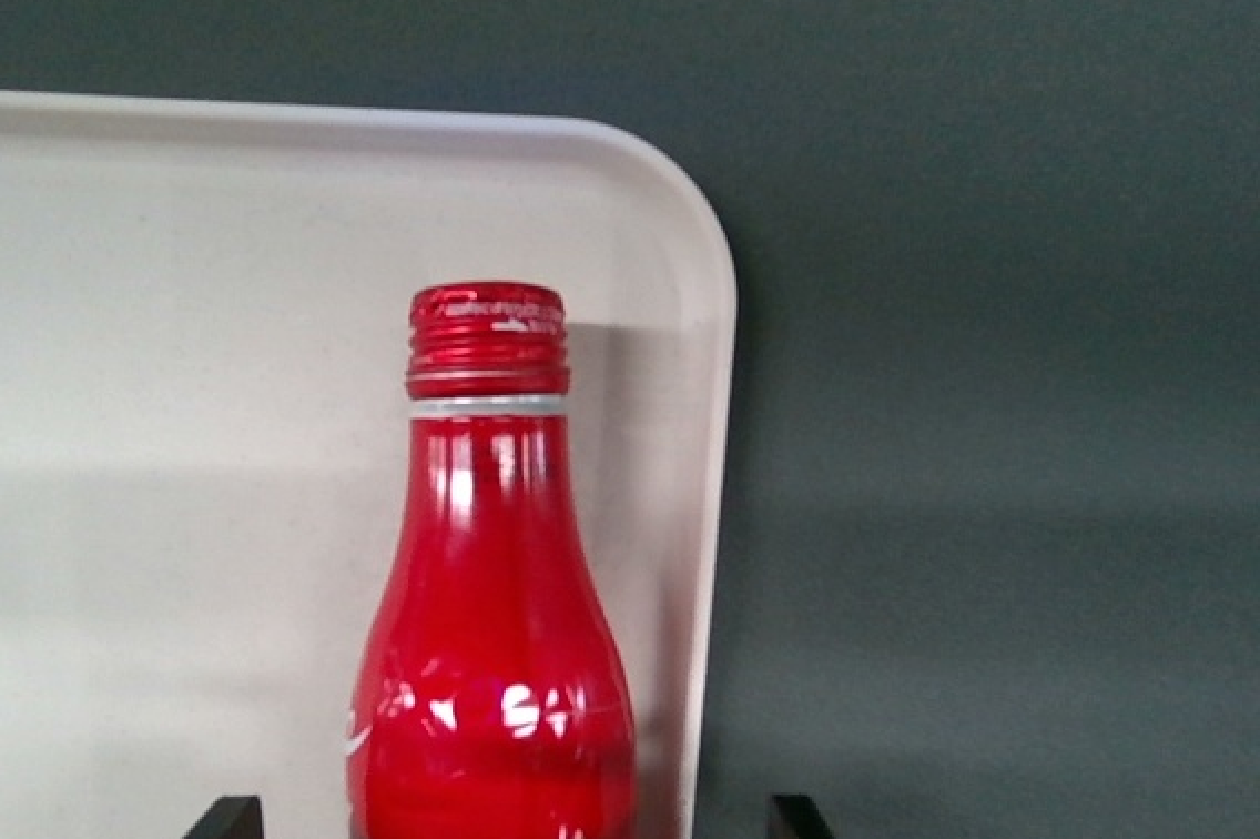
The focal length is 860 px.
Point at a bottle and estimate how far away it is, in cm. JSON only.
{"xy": [493, 718], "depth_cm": 13.6}
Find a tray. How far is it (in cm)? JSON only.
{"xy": [123, 407], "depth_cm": 18.1}
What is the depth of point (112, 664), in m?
0.186
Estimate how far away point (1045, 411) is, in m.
0.175
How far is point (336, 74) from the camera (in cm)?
17.3
